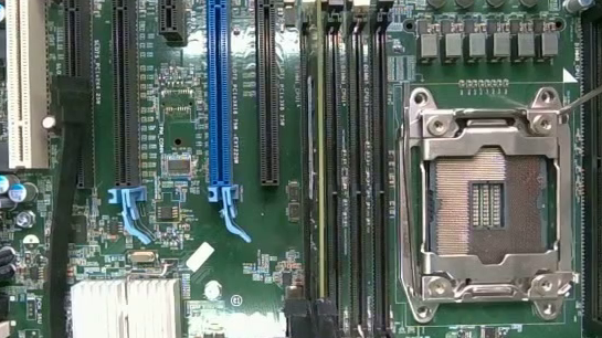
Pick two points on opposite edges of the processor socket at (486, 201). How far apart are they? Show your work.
Actual size ≈ 8.4 cm
Edge pixels: (486, 110), (487, 301)
Size in pixels = √((487 − 486)² + (301 − 110)²) = 191 px
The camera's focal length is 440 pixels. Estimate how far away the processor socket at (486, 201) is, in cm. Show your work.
Distance = focal length × actual size ÷ size in pixels = 440 × 8.4 ÷ 191 = 19.4 cm
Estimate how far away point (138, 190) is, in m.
0.185
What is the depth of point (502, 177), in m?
0.191
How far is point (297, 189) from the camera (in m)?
0.193
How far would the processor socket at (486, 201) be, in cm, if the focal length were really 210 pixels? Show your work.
Distance = focal length × actual size ÷ size in pixels = 210 × 8.4 ÷ 191 = 9.2 cm
